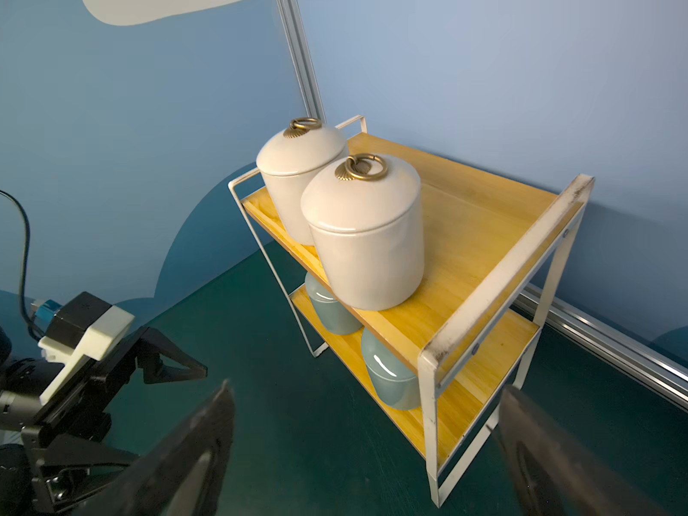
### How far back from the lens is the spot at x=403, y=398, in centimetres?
Somewhere near 29.5 cm.

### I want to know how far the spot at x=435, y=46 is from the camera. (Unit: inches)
The spot at x=435, y=46 sits about 16.1 in away.

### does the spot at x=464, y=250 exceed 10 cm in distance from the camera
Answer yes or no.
Yes

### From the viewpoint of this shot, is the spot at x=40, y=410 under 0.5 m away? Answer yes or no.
Yes

